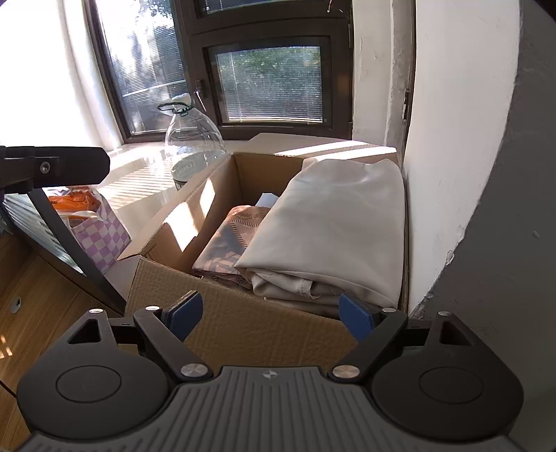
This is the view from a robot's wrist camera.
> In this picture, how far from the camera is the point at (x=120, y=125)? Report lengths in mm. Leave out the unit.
1542
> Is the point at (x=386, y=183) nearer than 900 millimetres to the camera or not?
yes
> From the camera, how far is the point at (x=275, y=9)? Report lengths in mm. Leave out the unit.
729
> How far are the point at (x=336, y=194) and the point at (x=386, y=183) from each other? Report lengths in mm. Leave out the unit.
91
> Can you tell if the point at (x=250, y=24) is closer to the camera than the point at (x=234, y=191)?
no
